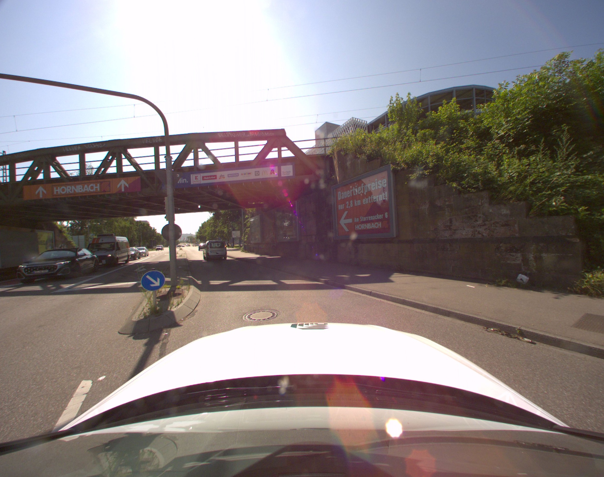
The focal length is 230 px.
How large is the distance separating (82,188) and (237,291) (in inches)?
638

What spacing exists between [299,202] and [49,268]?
45.3ft

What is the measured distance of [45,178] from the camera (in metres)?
16.6

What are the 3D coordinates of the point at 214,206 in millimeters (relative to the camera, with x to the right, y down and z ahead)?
(-8790, -2933, 21563)

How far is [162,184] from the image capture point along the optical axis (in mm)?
7470

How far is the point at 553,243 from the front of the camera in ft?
17.0

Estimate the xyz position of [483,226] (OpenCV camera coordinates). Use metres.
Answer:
(5.05, -0.30, 6.43)

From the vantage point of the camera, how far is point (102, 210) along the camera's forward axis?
66.6 ft

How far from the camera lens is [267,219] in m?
22.2

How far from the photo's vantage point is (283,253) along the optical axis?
743 inches

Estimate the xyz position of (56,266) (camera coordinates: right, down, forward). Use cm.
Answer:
(-1265, 148, 1145)

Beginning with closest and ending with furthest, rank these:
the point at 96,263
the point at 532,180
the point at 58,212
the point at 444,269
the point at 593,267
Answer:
the point at 593,267 < the point at 532,180 < the point at 444,269 < the point at 96,263 < the point at 58,212

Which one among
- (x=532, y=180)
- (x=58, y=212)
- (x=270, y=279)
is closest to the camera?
(x=532, y=180)

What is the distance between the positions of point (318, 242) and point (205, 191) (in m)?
8.17

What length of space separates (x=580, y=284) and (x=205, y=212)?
26.5m

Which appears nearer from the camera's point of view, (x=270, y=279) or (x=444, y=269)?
(x=444, y=269)

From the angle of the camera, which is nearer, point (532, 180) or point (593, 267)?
point (593, 267)

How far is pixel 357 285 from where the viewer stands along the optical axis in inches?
282

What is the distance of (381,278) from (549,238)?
4253mm

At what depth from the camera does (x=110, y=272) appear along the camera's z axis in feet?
52.5

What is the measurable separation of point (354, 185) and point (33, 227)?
38603 mm

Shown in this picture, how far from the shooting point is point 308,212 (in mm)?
15154

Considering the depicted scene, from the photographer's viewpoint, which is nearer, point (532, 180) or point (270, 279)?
point (532, 180)
